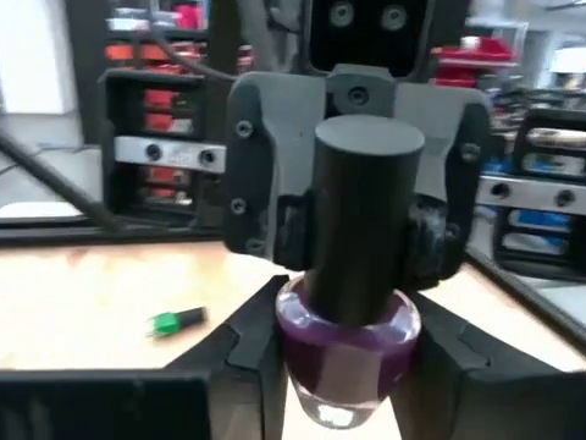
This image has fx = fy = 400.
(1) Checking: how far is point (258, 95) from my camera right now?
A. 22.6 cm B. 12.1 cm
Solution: B
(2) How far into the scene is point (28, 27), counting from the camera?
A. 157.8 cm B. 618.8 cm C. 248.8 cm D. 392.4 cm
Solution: D
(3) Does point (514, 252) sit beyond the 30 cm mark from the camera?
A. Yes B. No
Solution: B
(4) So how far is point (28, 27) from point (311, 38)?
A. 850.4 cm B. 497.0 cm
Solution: B
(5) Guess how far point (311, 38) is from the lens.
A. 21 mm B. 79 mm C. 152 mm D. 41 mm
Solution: C
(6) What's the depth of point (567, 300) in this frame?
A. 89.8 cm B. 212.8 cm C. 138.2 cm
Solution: B
